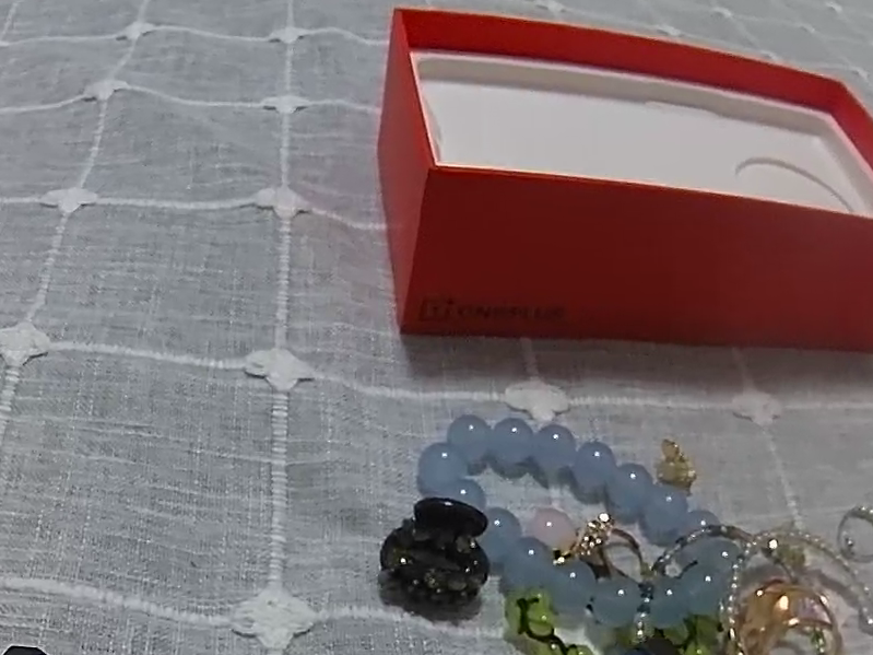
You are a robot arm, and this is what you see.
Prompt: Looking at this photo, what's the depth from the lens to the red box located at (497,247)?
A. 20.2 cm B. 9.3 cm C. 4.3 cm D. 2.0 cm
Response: A

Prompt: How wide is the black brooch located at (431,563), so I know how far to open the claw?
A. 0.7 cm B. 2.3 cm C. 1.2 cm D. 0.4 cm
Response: B

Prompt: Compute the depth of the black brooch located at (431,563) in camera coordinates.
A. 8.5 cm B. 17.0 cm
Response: B

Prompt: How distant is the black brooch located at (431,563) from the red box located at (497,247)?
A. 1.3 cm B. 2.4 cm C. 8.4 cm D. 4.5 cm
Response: C

